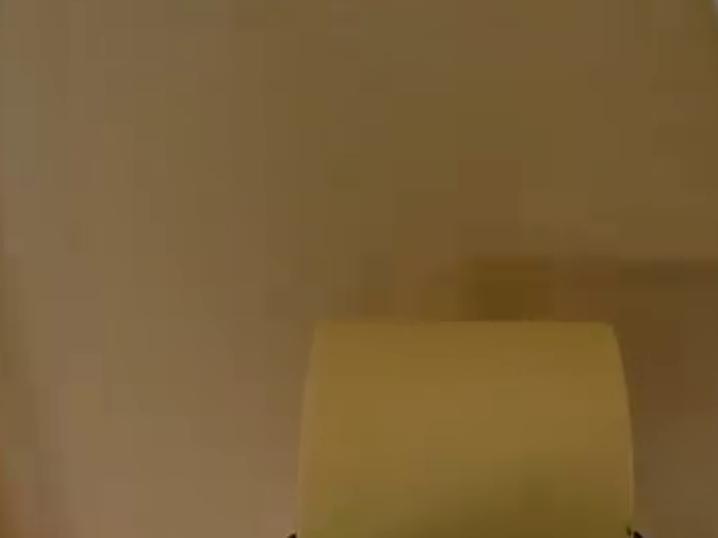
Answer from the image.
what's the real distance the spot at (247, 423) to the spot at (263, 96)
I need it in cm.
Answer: 4.6
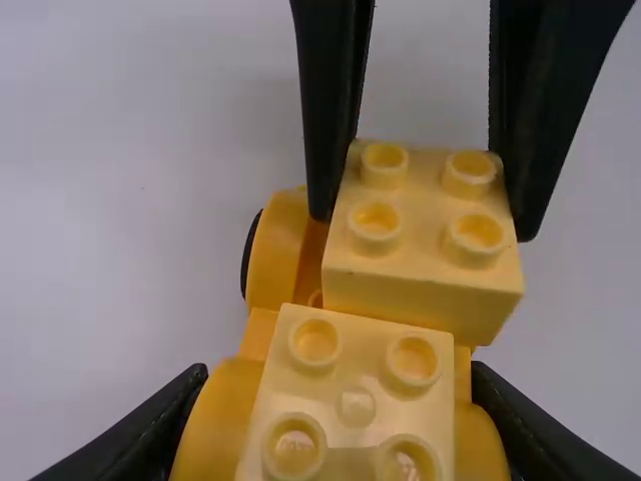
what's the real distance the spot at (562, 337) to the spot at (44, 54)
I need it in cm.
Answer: 25.4
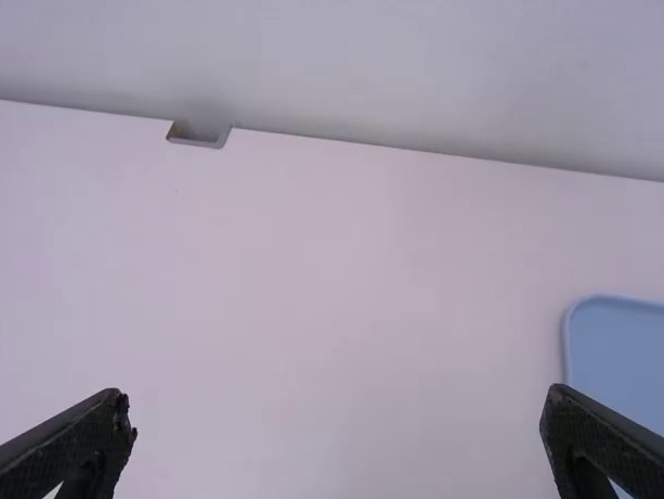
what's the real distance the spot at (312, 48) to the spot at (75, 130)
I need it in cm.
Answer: 27.4
